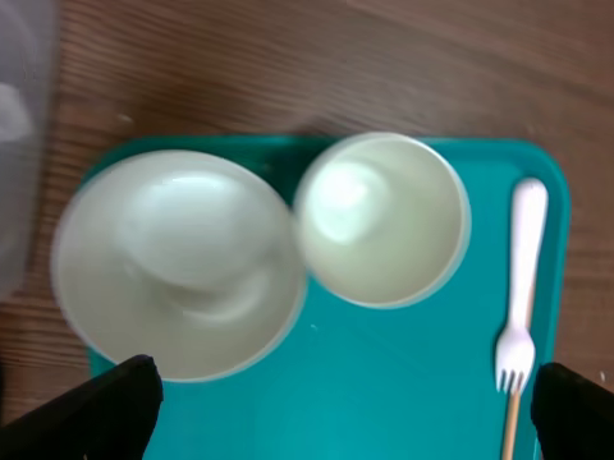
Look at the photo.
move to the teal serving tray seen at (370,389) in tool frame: 2 centimeters to the right, 16 centimeters down, 14 centimeters forward
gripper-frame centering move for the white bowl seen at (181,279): 10 centimeters to the left, 6 centimeters down
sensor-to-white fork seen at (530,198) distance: 27 centimeters
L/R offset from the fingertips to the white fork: 12 centimeters to the right
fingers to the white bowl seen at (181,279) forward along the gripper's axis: 14 centimeters
